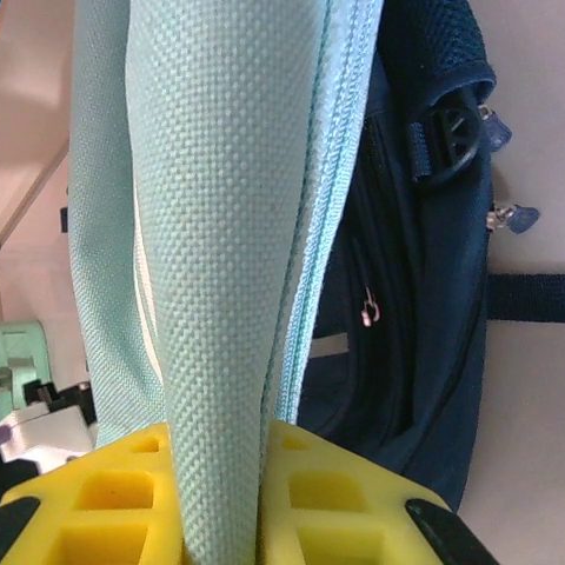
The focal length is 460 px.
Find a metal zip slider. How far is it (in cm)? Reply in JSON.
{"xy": [371, 312], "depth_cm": 21.6}
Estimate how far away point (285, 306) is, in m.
0.06
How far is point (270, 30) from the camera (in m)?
0.05
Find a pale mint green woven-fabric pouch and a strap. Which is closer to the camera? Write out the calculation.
Pale mint green woven-fabric pouch: pixel (219, 111), depth ≈ 5.3 cm
Strap: pixel (559, 299), depth ≈ 21.9 cm
Compare the depths: 5.3 < 21.9
Closer: pale mint green woven-fabric pouch
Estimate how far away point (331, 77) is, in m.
0.06
